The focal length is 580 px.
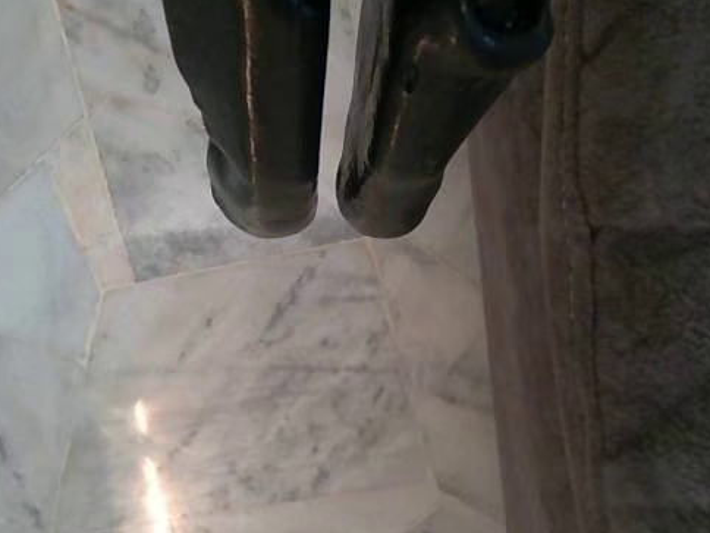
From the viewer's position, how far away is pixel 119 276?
2.274 ft

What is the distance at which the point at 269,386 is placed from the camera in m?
0.719

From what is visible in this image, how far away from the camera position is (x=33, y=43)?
2.077 ft

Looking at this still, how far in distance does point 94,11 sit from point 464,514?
0.748m

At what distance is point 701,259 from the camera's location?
12.7 centimetres

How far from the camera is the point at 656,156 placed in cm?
12.8

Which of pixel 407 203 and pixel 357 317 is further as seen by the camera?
pixel 357 317

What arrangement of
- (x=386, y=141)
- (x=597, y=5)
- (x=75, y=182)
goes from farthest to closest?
(x=75, y=182)
(x=597, y=5)
(x=386, y=141)

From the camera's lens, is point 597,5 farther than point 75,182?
No

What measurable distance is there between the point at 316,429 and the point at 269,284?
0.637 feet

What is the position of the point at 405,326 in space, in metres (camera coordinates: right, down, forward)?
(0.059, 0.071, 0.696)

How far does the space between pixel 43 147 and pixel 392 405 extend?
0.520 meters

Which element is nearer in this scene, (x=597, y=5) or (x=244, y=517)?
(x=597, y=5)

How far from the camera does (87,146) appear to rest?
657 millimetres

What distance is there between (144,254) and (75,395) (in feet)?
0.716

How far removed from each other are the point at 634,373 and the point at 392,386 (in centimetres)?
58.3

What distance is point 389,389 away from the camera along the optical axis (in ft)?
2.345

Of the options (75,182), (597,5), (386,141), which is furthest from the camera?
(75,182)

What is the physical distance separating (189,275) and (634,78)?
0.620 meters

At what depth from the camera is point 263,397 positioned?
2.368 feet

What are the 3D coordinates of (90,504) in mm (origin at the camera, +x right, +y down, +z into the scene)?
(-359, 322, 771)

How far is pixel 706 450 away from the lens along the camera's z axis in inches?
5.31

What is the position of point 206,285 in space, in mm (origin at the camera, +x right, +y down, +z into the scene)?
(-180, 23, 691)
